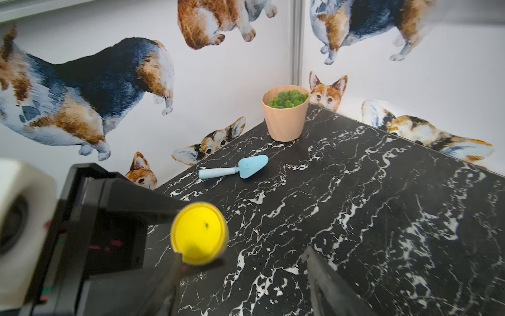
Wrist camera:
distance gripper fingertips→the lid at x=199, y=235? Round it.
1 in
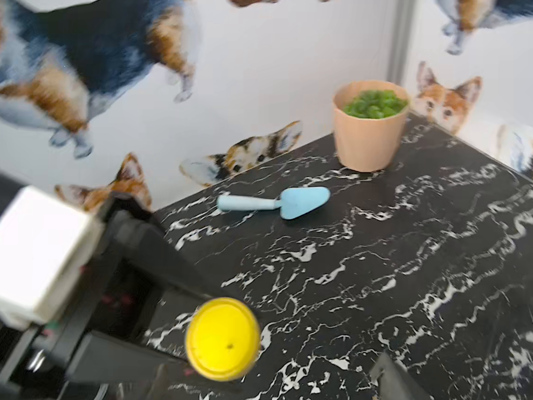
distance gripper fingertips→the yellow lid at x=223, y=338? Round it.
2 in
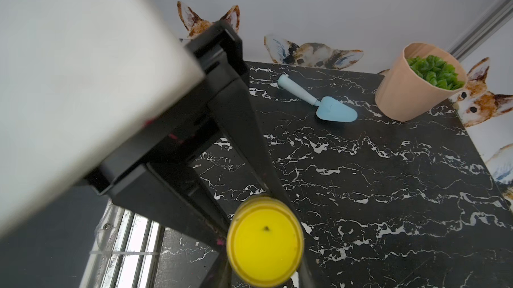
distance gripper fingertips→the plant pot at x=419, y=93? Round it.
17 in
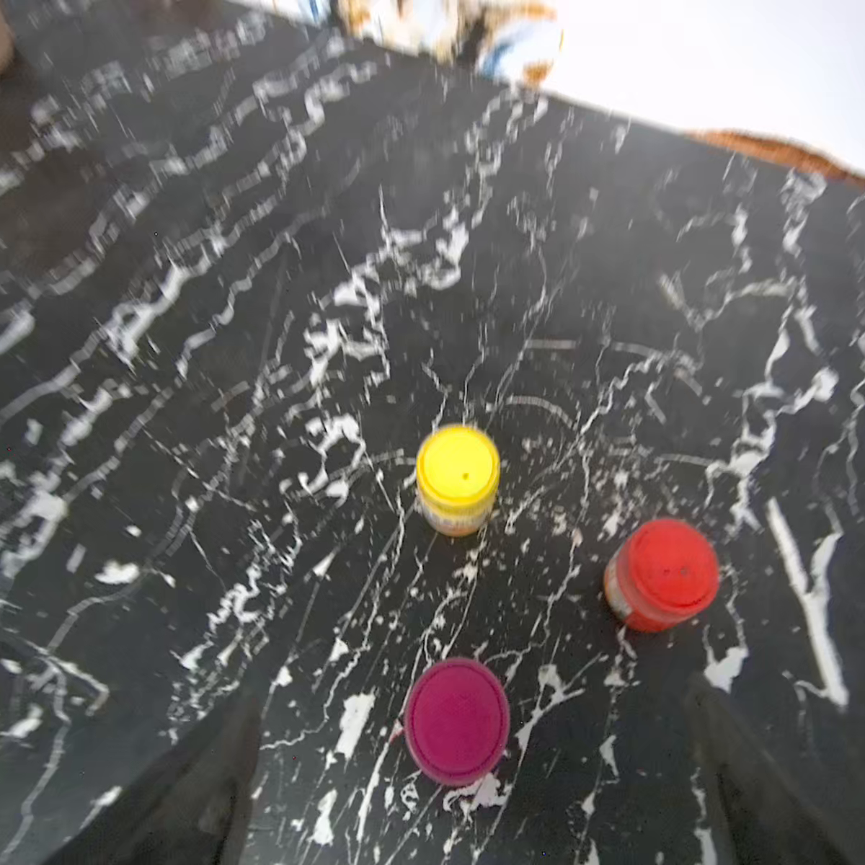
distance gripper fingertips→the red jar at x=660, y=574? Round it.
4 in
